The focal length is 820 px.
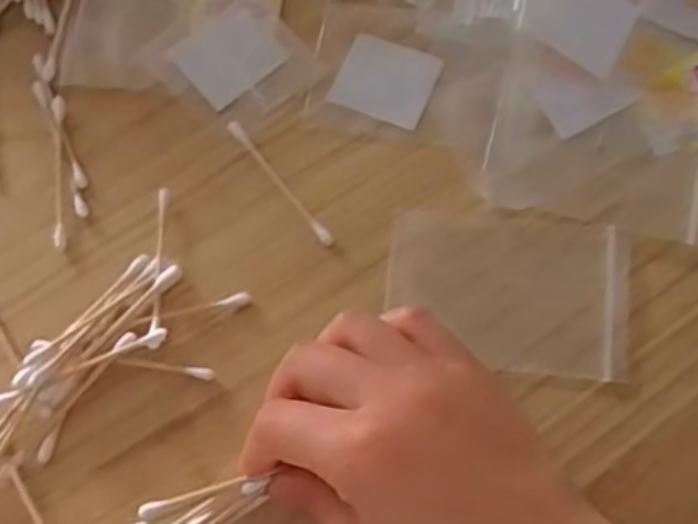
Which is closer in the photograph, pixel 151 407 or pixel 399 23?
pixel 151 407

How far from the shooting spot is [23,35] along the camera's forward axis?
377 mm

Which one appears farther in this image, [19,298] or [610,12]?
[610,12]

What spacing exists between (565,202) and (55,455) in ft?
0.75

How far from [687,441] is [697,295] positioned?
0.06 meters

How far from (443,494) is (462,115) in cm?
18.3

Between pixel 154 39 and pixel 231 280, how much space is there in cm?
11.9

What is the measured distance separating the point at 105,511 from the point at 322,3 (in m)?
0.24

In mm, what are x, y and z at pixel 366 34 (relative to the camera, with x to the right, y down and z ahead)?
(8, -104, 379)

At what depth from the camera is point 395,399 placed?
0.828 ft

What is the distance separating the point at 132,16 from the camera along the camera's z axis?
37.9 centimetres

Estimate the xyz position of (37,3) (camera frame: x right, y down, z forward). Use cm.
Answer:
(-13.9, -11.5, 38.0)

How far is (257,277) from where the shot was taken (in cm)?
33.7

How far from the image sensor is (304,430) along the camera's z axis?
0.25 m

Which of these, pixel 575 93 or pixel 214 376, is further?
pixel 575 93

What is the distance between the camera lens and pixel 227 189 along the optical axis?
351 millimetres

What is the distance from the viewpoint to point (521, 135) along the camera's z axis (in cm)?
35.6

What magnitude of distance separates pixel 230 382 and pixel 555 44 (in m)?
0.21

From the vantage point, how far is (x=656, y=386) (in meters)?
0.32

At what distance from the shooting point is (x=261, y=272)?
13.31 inches

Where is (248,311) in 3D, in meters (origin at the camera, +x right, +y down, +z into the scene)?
(-0.040, 0.020, 0.332)
